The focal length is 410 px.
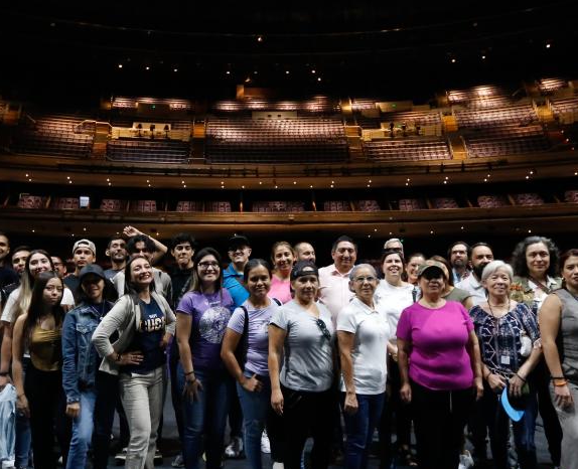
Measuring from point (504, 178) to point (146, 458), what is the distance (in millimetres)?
14542

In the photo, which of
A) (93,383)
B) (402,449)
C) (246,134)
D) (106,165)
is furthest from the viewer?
(246,134)

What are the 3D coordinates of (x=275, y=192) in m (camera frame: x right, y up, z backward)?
(-0.57, 1.54, -15.45)

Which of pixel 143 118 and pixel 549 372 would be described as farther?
pixel 143 118

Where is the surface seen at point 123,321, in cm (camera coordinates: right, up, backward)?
(-108, -57, -257)

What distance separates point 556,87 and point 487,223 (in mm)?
8071

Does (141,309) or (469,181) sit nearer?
(141,309)

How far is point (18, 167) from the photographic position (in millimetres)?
12585

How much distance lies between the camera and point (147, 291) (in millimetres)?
2765

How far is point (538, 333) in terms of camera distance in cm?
291

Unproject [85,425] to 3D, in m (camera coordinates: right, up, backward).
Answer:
(-1.30, -1.22, -2.48)

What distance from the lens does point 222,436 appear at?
282 cm

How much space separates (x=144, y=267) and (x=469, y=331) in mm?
2216

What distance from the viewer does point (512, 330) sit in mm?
2928

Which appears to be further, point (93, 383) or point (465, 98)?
point (465, 98)

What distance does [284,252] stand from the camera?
3672 millimetres

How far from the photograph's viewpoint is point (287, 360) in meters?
2.66

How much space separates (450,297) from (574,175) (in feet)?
46.1

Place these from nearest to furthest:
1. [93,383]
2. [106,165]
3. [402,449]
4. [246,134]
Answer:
[93,383] → [402,449] → [106,165] → [246,134]

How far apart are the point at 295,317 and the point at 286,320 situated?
0.06 metres

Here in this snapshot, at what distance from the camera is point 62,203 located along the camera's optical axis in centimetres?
1378

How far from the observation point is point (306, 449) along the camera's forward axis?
12.2 ft

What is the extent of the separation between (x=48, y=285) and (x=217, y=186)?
1174cm
